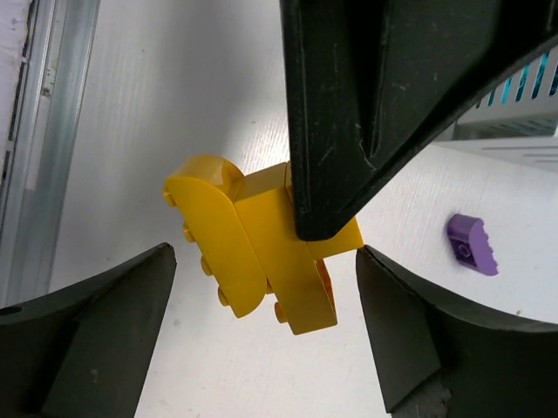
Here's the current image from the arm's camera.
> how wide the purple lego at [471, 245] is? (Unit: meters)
0.04 meters.
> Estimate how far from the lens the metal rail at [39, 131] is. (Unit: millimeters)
262 millimeters.
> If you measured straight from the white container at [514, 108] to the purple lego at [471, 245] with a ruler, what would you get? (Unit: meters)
0.13 meters.
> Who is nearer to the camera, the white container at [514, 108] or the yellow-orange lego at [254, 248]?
The yellow-orange lego.
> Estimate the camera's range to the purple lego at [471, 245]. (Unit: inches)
13 inches.
